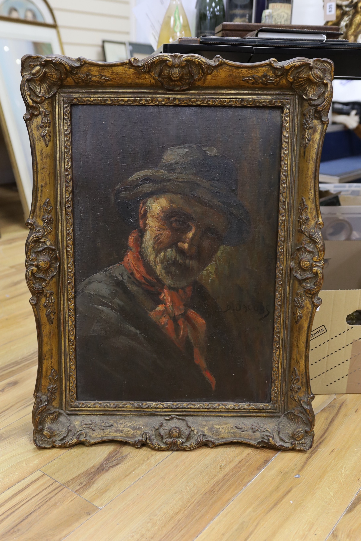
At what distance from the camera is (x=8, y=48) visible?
109 inches

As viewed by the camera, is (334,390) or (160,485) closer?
(160,485)

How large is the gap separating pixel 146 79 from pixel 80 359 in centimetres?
64

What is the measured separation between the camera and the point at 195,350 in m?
1.05

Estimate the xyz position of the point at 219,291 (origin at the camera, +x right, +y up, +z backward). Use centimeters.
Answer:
(9, -5, -103)

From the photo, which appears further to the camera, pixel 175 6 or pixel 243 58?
pixel 175 6

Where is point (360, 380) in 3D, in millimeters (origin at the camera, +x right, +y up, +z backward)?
(527, -322, -1294)

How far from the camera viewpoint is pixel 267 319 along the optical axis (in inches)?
40.8

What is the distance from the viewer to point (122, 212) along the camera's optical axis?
3.25 feet

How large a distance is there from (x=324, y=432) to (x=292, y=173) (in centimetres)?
66

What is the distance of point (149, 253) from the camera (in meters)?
1.01

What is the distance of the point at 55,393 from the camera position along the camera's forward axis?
104 cm

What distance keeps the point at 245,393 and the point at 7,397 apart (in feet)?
2.25

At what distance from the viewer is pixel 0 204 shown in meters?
3.39

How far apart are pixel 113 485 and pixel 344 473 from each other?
0.51 m

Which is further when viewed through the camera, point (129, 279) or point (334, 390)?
point (334, 390)

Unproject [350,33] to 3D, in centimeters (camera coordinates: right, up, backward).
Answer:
(60, 83, -156)

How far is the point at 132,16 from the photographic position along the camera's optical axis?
3.08 m

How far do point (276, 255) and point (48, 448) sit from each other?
0.70m

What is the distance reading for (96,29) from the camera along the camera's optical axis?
10.4 feet

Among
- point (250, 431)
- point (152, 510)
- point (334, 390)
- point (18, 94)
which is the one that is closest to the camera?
point (152, 510)

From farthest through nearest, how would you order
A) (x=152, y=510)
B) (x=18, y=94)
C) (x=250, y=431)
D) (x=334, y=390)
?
(x=18, y=94) > (x=334, y=390) > (x=250, y=431) > (x=152, y=510)

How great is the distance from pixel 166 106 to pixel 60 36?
2.57 metres
